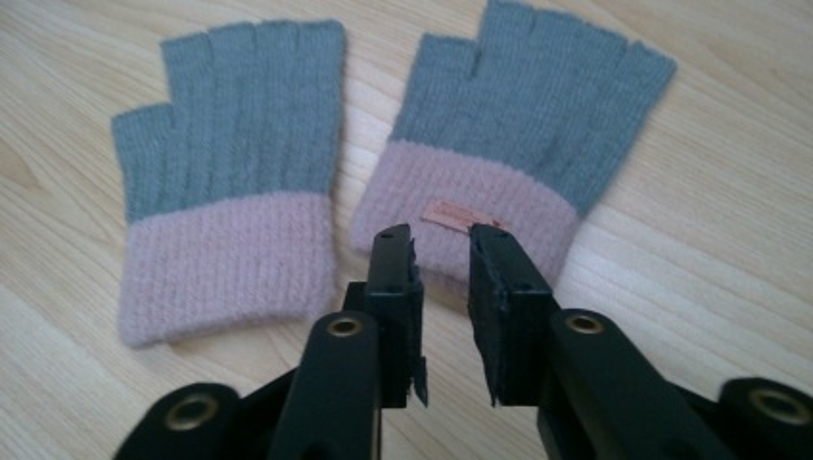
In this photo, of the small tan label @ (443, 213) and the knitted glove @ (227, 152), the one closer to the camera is the small tan label.
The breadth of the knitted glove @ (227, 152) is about 9.4cm.
